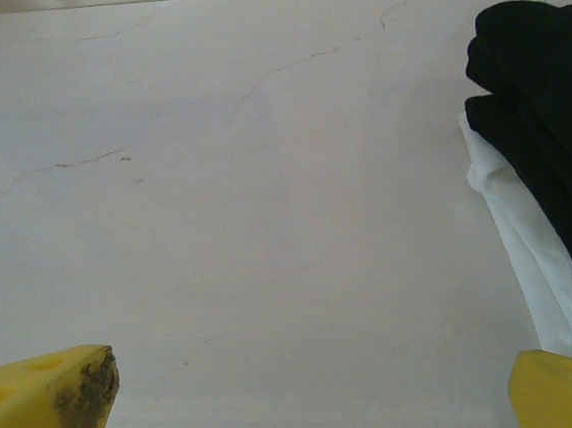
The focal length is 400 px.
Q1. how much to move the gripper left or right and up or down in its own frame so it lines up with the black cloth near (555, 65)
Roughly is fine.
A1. Move 9 cm right and 6 cm up.

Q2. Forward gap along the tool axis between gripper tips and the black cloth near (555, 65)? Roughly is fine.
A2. Still 8 cm.

